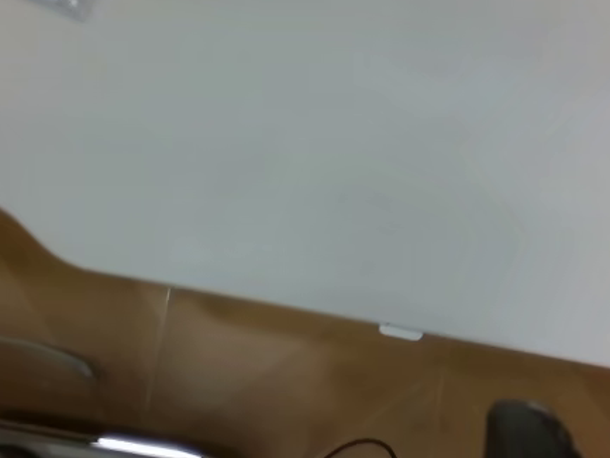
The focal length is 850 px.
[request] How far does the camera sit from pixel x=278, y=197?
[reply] The depth at pixel x=278, y=197 is 42.4 cm.
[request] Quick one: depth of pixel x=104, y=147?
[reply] Pixel x=104, y=147 has a depth from the camera of 42.3 cm.
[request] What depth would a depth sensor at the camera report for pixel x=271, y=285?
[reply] The range from the camera to pixel x=271, y=285 is 42.1 cm.
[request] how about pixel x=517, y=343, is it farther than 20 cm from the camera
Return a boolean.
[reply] true
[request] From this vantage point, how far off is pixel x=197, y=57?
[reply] Pixel x=197, y=57 has a depth from the camera of 43.0 cm.
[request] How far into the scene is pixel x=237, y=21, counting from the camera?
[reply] The camera sees pixel x=237, y=21 at a depth of 43.2 cm.
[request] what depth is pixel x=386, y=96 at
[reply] In camera coordinates, pixel x=386, y=96 has a depth of 43.1 cm.
